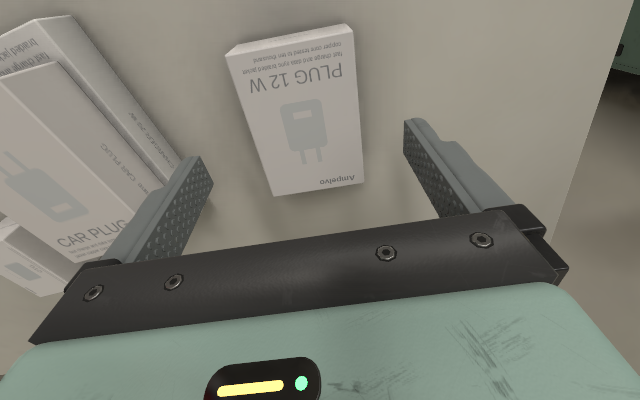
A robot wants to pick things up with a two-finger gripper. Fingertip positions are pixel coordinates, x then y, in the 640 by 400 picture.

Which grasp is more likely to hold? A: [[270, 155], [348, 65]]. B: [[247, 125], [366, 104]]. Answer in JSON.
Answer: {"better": "B", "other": "too_narrow"}

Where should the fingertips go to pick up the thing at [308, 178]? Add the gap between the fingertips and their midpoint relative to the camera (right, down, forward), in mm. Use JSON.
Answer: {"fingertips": [[245, 125], [367, 103]], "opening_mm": 90, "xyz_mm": [-10, -62, 194]}

